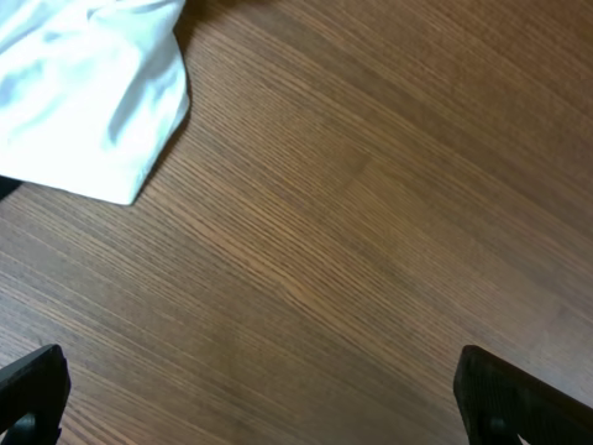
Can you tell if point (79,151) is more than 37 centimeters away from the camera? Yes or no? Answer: No
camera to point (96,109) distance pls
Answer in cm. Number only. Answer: 19
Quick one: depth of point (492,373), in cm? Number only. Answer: 8
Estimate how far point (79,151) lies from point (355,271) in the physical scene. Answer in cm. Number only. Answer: 17
